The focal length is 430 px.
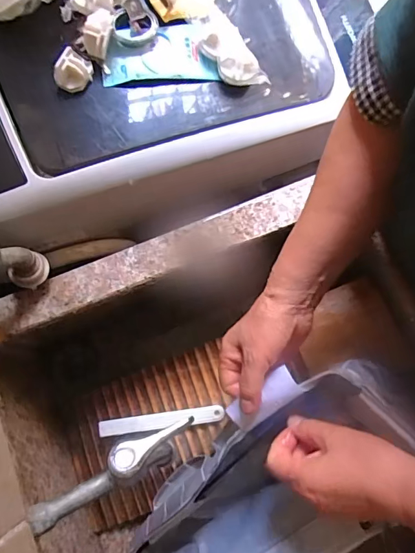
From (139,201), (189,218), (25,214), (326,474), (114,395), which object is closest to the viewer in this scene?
(326,474)

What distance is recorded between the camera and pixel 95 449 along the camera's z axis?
60.7 cm

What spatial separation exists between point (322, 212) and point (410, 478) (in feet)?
0.709

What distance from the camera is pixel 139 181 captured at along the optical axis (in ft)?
1.352

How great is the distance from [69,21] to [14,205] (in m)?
0.186

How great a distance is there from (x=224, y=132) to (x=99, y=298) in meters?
0.208

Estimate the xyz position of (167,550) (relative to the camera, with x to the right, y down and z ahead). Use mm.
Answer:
(-51, 343, 534)

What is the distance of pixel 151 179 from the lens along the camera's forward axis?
0.418m

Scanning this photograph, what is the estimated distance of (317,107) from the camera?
1.428 feet

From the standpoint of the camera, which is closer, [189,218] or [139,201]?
[139,201]

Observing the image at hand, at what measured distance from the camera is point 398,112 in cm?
29.5

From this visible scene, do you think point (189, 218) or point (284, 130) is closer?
point (284, 130)

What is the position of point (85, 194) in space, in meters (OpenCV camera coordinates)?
(-0.115, -0.077, 0.401)

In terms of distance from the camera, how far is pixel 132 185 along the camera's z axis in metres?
0.413

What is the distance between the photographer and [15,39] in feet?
1.368

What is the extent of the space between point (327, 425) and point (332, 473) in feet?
0.148

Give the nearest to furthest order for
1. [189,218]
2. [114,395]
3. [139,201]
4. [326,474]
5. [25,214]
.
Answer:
[326,474] < [25,214] < [139,201] < [189,218] < [114,395]

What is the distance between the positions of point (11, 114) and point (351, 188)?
1.056 ft

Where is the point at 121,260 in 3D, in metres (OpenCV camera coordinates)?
(-0.090, -0.017, 0.448)

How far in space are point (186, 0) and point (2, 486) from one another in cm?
43.9

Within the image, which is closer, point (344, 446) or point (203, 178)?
point (344, 446)

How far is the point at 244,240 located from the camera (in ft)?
1.476

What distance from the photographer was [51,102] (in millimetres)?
406
